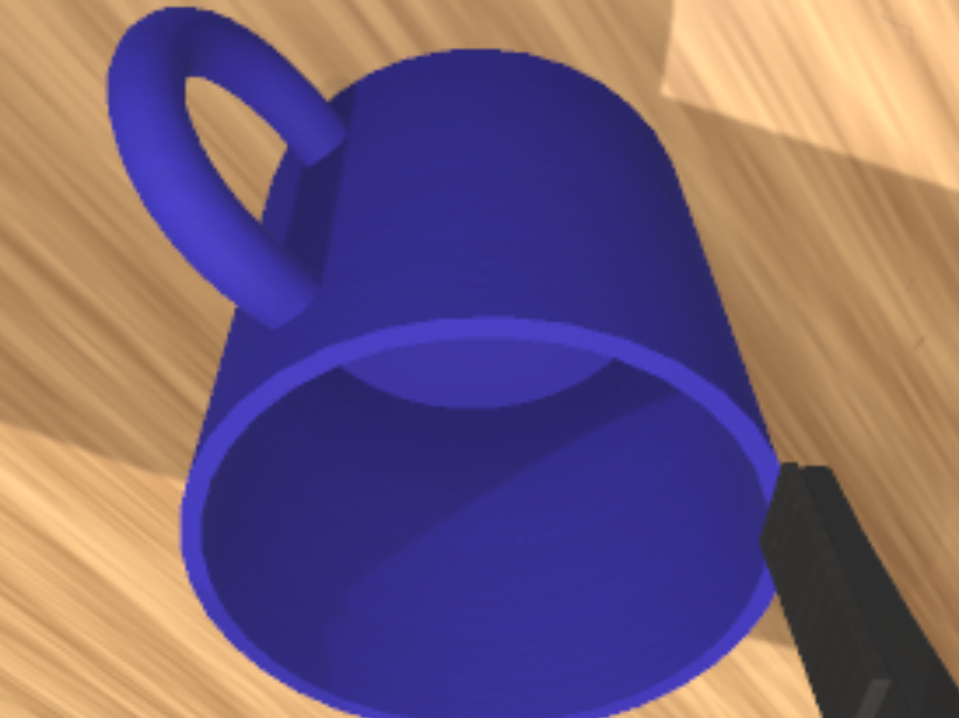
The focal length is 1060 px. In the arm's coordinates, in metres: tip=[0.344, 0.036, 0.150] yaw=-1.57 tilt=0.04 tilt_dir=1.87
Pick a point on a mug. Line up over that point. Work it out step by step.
Mug: pixel (453, 460)
Spot straight below the gripper: (365, 119)
Error right in the picture ≈ 0.018 m
Error up in the picture ≈ -0.068 m
Picture right, in the arm's axes = (cos(yaw), sin(yaw)) = (cos(-1.57), sin(-1.57)) = (0.001, -1.000)
Picture up, in the arm's axes = (-sin(yaw), cos(yaw)) = (1.000, 0.001)
Move = error right · picture right + error up · picture up = 0.018 · (0.001, -1.000) + (-0.068) · (1.000, 0.001) = (-0.068, -0.018) m
Goal = tip + move = (0.344, 0.036) + (-0.068, -0.018) = (0.276, 0.018) m
Distance to move = √((-0.068)² + (-0.018)²) = 0.070 m
Lined up before the move (within 0.02 m)? 0.070 ≥ 0.02, so no
